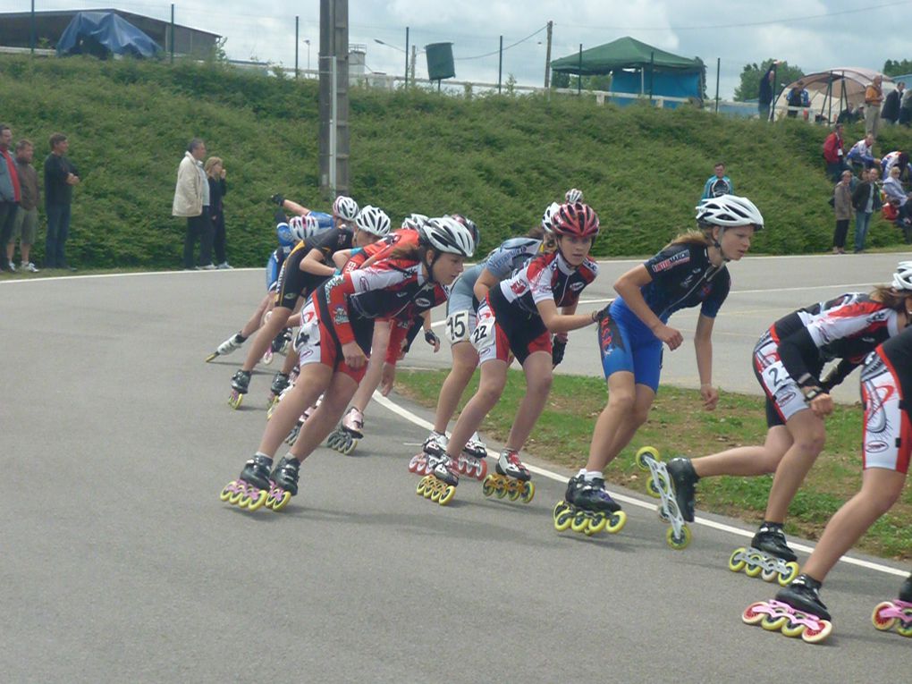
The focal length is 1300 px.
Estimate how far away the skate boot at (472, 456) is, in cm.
961.7
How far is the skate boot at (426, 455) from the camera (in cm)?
941.4
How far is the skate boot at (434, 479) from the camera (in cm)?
875.8
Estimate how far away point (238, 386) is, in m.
12.156
